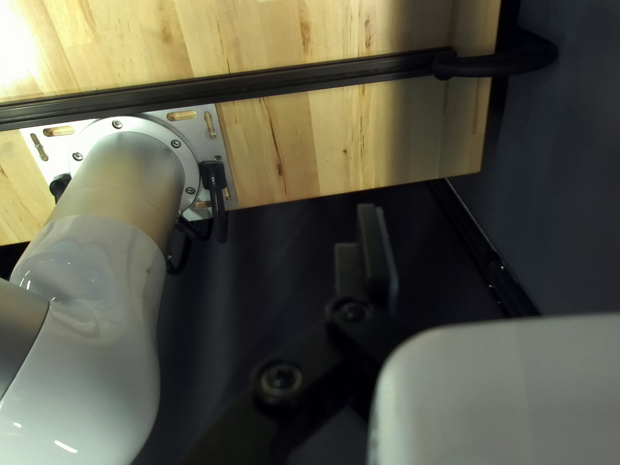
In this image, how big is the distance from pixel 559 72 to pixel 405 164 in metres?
0.178

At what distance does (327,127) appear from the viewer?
475 mm

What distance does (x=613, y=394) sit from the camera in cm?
6.5

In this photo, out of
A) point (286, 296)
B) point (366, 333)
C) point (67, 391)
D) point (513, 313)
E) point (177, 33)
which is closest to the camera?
point (366, 333)

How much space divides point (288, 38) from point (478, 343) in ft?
1.325

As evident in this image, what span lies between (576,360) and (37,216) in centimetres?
55.3

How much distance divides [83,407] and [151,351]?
4.8cm

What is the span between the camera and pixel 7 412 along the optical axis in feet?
0.742

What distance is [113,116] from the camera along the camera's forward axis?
0.442 meters

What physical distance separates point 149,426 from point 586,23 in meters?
0.483

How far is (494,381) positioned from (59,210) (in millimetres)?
351

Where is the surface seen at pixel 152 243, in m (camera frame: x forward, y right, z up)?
(0.344, -0.117, -0.008)

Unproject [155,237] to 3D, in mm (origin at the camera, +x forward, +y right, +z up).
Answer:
(352, -117, -3)

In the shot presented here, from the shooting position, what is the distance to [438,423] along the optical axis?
64 millimetres

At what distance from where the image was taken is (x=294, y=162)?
19.54 inches

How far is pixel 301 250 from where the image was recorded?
2.411 feet

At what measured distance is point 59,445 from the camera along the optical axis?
9.56 inches

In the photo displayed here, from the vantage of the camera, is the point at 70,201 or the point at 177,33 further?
the point at 177,33

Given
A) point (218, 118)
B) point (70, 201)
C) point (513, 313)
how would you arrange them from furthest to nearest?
point (513, 313) > point (218, 118) > point (70, 201)

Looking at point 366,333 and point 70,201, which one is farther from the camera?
point 70,201

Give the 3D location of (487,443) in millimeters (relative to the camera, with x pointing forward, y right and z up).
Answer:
(61, 24, -28)

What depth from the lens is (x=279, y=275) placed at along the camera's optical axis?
703 millimetres

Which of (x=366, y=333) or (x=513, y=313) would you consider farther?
(x=513, y=313)
